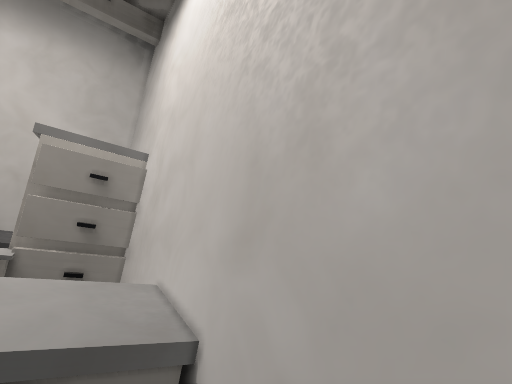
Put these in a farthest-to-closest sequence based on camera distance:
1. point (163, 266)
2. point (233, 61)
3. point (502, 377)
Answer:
point (163, 266) → point (233, 61) → point (502, 377)

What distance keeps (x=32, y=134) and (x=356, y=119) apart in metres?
3.779

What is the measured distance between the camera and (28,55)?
3.126 metres

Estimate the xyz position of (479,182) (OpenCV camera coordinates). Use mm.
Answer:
(280, -12, 354)

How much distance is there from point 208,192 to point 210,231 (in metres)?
0.169

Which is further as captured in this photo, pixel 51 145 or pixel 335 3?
pixel 51 145

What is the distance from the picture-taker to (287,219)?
2.150 ft

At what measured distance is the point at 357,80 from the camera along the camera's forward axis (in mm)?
567

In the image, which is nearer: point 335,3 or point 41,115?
point 335,3

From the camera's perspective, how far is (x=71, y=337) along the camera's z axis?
0.757 m

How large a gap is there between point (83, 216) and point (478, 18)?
233.2 centimetres

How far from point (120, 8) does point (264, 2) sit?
10.186 ft

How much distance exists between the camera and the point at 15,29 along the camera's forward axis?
120.65 inches

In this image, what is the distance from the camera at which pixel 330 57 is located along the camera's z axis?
2.148ft

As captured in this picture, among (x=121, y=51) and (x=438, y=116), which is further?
(x=121, y=51)

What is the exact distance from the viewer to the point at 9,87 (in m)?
3.048

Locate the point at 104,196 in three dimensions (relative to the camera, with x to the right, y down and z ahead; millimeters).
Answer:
(-1142, 34, 2137)

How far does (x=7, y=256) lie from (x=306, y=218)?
207.4 cm

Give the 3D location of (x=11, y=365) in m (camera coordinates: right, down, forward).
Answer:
(-0.560, 0.397, 0.649)

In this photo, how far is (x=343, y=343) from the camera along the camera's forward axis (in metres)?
0.464

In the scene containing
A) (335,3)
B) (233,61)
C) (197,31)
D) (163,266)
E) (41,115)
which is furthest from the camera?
(41,115)

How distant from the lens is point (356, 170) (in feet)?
1.705

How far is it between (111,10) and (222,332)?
3.814 metres
